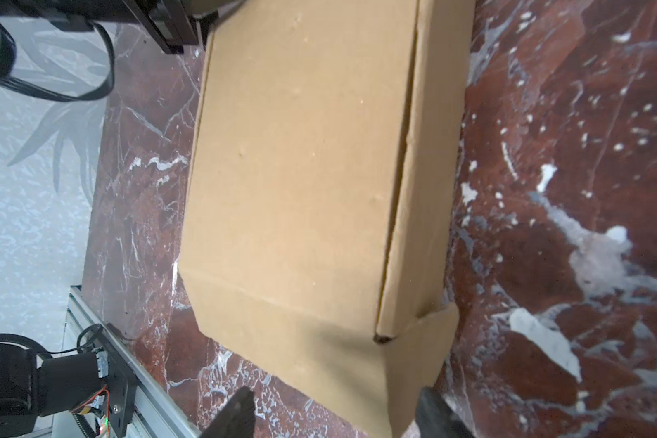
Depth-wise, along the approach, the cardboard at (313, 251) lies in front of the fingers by 1.5 in.
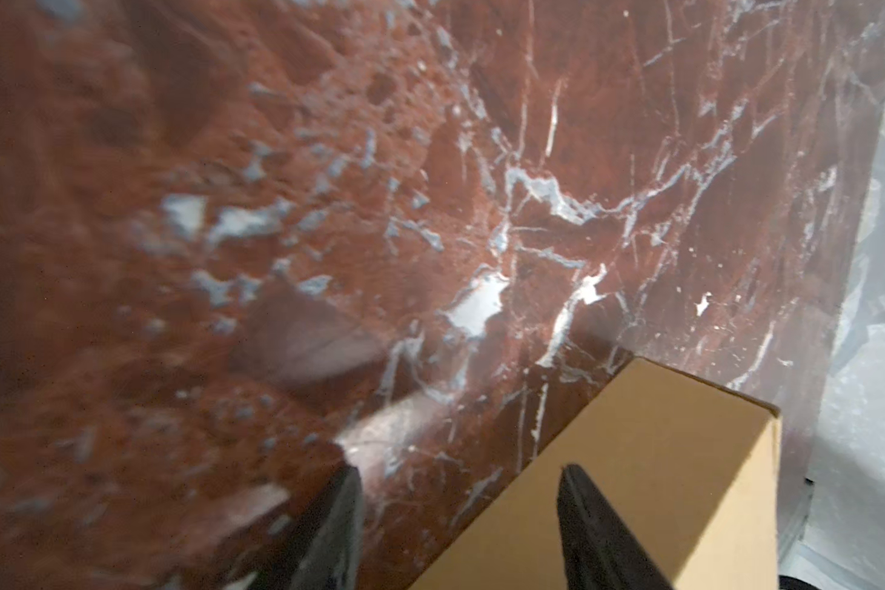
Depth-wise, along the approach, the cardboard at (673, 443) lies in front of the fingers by 1.3 in.
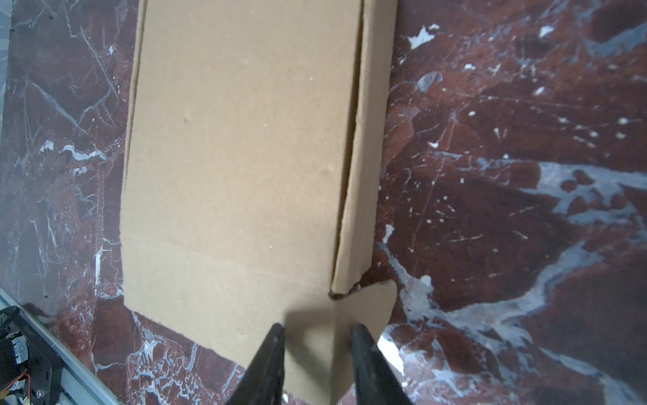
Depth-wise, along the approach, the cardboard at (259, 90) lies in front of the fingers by 2.1 in.
